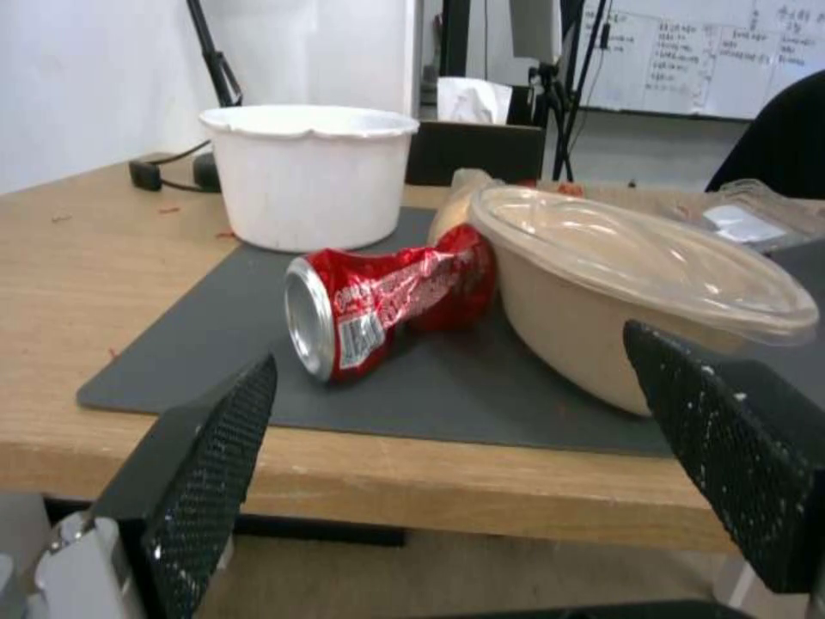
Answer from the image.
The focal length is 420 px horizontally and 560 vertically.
Operator: From end to end, how long is the barcode label? Roughly is fine. Tell me briefly.
Robot: Lengthwise, the barcode label comes in at around 27mm.
Operator: What is the depth value of the barcode label? Roughly is fine. Use a full sentence.
Robot: The image puts the barcode label at a depth of 237mm.
Operator: The barcode label located at x=359, y=334 to the crushed red can located at x=348, y=302, how far? Roughly is fine. Use a full sentence.
Robot: The direct distance between the barcode label located at x=359, y=334 and the crushed red can located at x=348, y=302 works out to 15mm.
